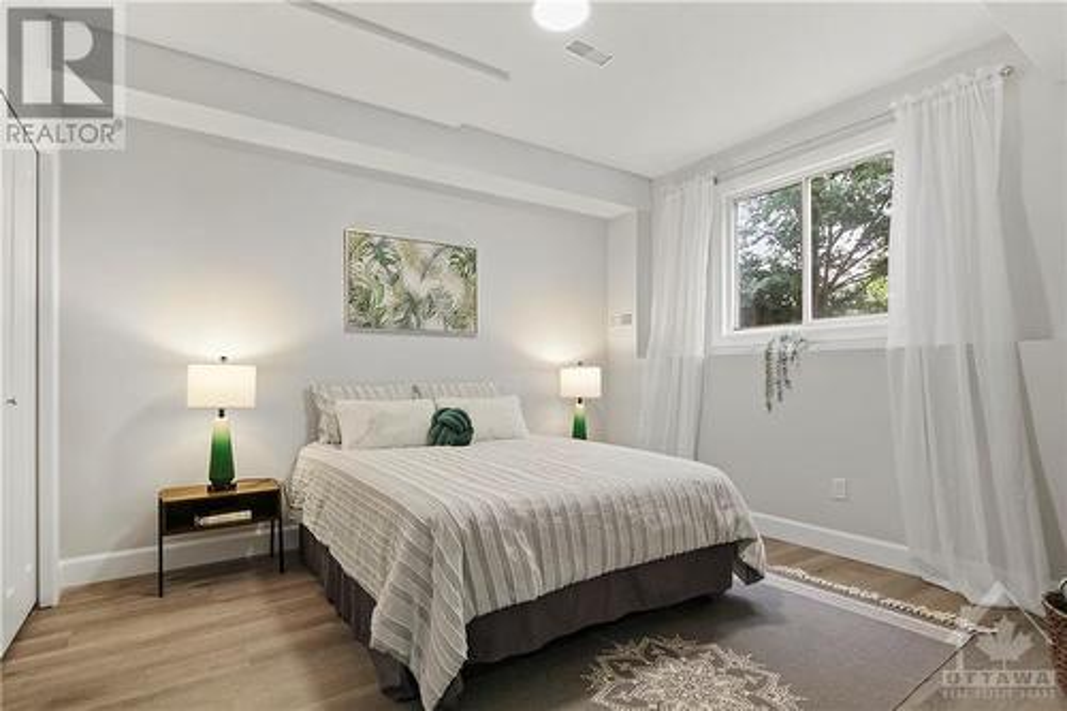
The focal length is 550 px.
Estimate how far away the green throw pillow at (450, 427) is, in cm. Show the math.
Opposite edges: (428, 431), (473, 431)
Actual span ~ 27.8 cm
Span in pixels = 473 - 428 = 45 px
Distance from the camera = focal length * actual span / span in pixels = 550 * 27.8 / 45 = 339.8 cm
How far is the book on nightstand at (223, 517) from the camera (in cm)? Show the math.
Opposite edges: (195, 522), (252, 515)
Actual span ~ 30.3 cm
Span in pixels = sqrt((252 - 195)**2 + (522 - 515)**2) = 57 px
Distance from the camera = focal length * actual span / span in pixels = 550 * 30.3 / 57 = 292.4 cm
